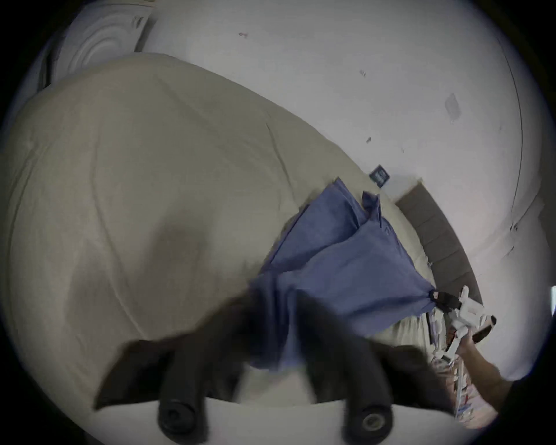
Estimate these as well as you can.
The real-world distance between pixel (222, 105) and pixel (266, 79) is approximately 0.612 m.
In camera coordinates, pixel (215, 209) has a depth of 0.152 m.
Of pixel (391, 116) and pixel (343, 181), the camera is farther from pixel (391, 116).
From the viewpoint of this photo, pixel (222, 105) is 0.302 m away.
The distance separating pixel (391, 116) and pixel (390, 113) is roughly 0.027 m.
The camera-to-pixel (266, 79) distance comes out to 0.657 m.
